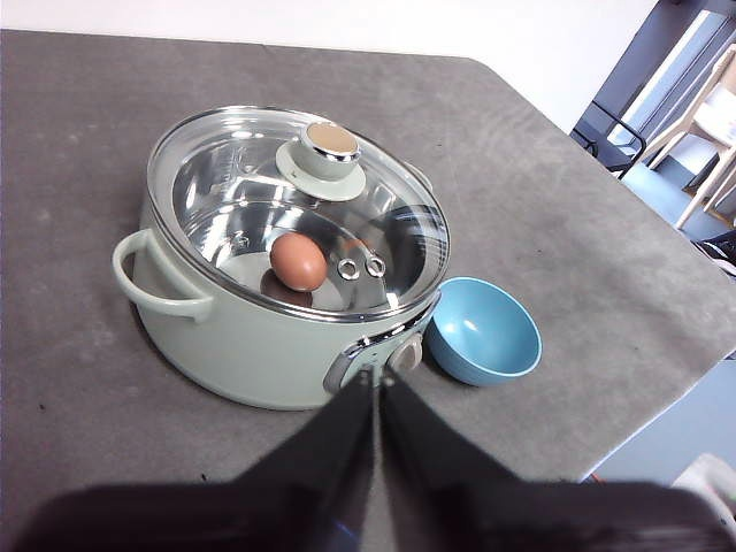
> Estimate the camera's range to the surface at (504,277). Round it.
Approx. 66 cm.
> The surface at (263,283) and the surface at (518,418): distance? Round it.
Approx. 28 cm.
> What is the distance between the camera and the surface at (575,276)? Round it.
Approx. 72 cm.
